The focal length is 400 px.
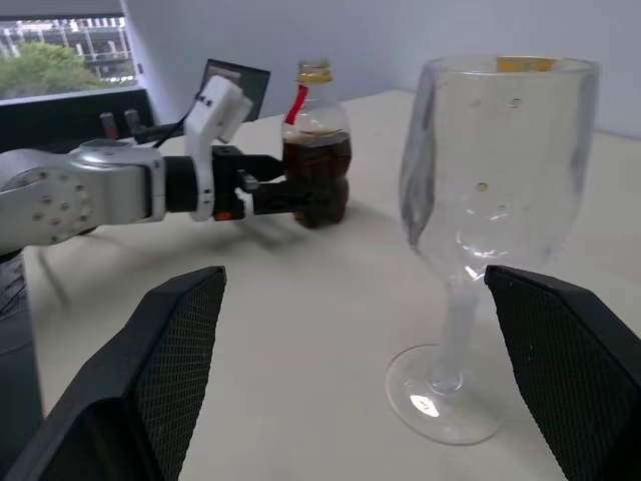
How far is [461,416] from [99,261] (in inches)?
13.24

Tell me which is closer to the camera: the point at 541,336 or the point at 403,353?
the point at 541,336

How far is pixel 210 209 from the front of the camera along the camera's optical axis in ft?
1.189

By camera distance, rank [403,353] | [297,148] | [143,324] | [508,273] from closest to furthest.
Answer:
[143,324]
[508,273]
[403,353]
[297,148]

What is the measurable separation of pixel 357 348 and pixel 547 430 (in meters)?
0.201

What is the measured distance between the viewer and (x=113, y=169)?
12.17 inches

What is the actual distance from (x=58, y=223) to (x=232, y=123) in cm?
15.8

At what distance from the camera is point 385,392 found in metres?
0.244

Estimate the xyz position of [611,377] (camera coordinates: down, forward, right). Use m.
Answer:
(0.021, 0.061, 0.046)

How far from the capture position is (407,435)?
0.220 meters

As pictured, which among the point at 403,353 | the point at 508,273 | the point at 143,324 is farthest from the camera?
the point at 403,353

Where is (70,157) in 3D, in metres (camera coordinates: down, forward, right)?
(-0.063, 0.312, -0.189)

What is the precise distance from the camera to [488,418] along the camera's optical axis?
0.739ft

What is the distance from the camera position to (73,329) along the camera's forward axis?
301 mm

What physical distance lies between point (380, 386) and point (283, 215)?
0.238 metres

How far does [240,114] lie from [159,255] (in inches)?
6.02

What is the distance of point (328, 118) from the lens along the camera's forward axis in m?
0.367

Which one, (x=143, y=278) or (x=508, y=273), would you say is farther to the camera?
(x=143, y=278)

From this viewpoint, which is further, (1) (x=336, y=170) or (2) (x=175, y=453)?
(1) (x=336, y=170)

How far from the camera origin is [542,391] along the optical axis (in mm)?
79

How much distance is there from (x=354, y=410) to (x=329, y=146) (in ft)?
0.759

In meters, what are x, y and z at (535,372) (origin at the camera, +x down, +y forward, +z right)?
(0.028, 0.081, 0.046)

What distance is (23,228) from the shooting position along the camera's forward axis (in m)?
0.281
